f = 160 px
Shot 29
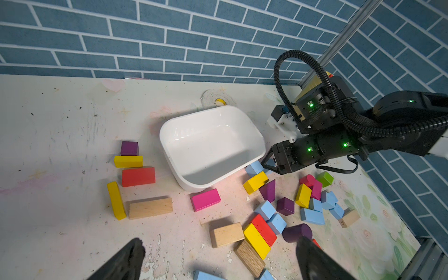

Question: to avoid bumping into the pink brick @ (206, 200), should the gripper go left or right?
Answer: Right.

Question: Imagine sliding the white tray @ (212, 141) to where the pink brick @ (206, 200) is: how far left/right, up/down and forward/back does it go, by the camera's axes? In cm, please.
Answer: Left by 0.9 cm / down by 12.0 cm / back by 9.6 cm.

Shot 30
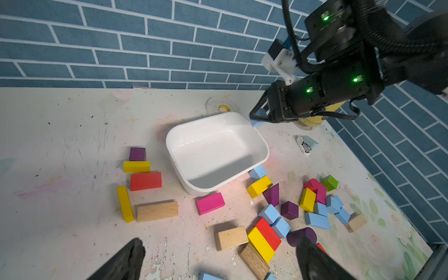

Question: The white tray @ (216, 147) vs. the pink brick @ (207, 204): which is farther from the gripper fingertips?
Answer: The white tray.

